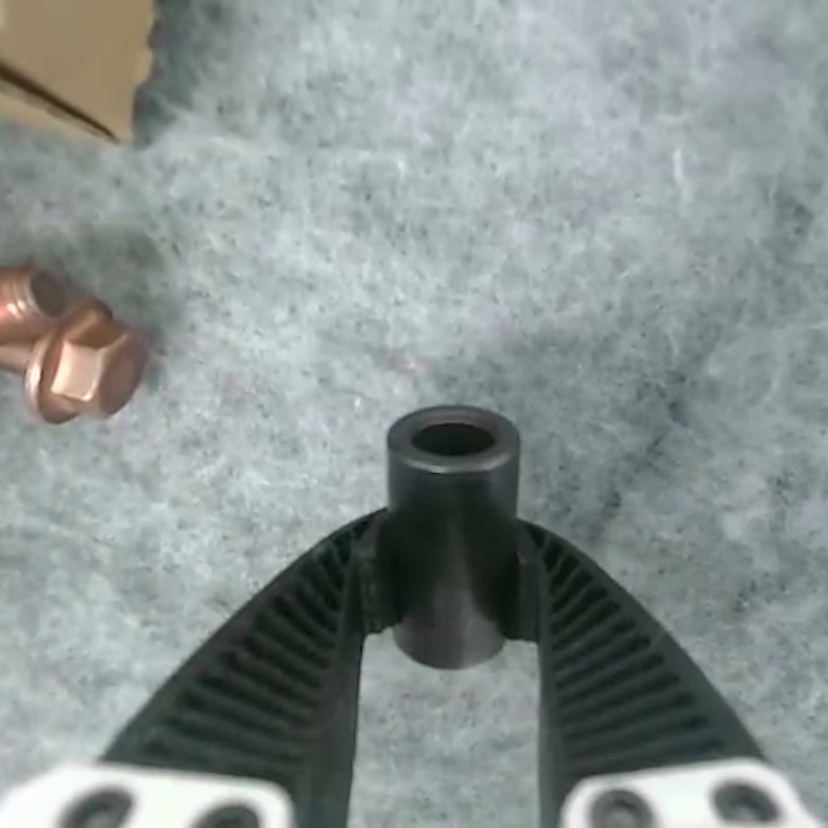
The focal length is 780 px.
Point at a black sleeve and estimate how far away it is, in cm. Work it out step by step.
Location: (454, 595)
Edge pixels: (444, 406), (454, 668)
Span in pixels = √((454 − 444)² + (668 − 406)²) = 262 px
Real span ≈ 4.1 cm
Distance = focal length × real span / span in pixels = 780 × 4.1 / 262 = 12.2 cm
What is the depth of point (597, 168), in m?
0.134
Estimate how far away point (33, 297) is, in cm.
10.8
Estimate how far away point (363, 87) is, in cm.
13.1
